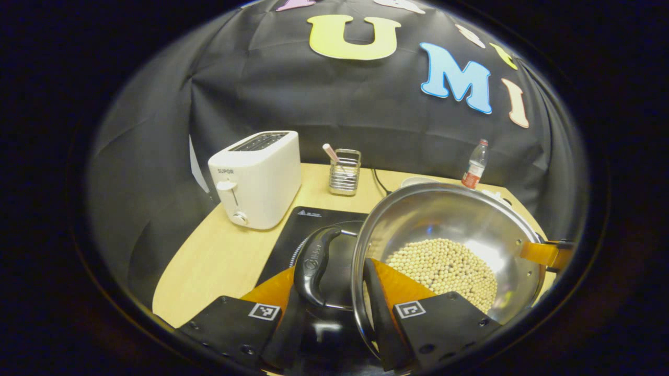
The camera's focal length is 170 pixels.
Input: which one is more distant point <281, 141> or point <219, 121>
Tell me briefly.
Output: Point <219, 121> is the more distant one.
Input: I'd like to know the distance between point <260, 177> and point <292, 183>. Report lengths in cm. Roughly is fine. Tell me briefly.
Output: Estimated: 15 centimeters.
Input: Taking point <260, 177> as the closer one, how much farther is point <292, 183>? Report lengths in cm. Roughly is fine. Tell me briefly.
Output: Point <292, 183> sits 14 centimeters further back.
